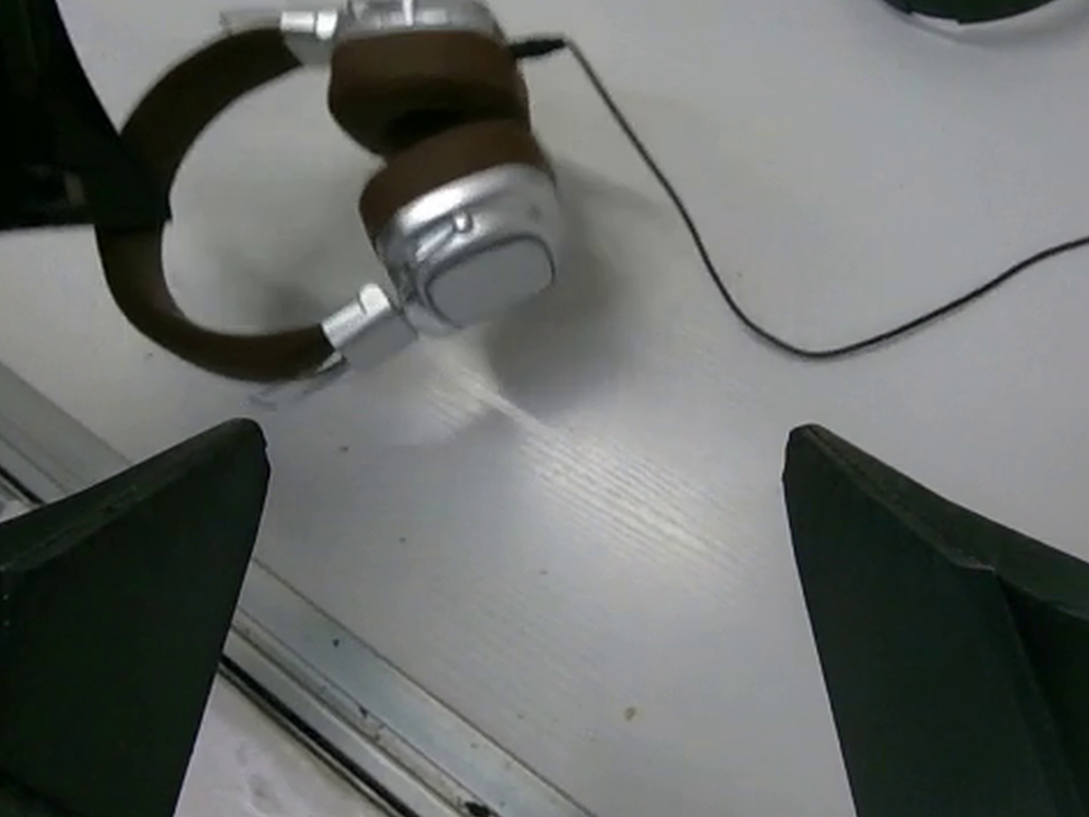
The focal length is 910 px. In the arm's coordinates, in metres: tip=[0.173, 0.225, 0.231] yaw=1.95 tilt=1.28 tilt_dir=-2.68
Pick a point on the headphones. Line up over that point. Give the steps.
Headphones: pixel (460, 206)
Going straight down, the gripper lands at: (692, 592)
Gap right in the image ≈ -0.054 m
Gap up in the image ≈ 0.108 m
Image right, in the arm's axes = (cos(yaw), sin(yaw)) = (cos(1.95), sin(1.95)) = (-0.370, 0.929)
Image up, in the arm's axes = (-sin(yaw), cos(yaw)) = (-0.929, -0.370)
Move = gap right × image right + gap up × image up = -0.054 × (-0.370, 0.929) + 0.108 × (-0.929, -0.370) = (-0.080, -0.090) m
New position = tip + move = (0.173, 0.225) + (-0.080, -0.090) = (0.093, 0.135) m
Distance to move = √((-0.080)² + (-0.090)²) = 0.120 m
Lined up to begin with (within 0.02 m)? 0.120 ≥ 0.02, so no
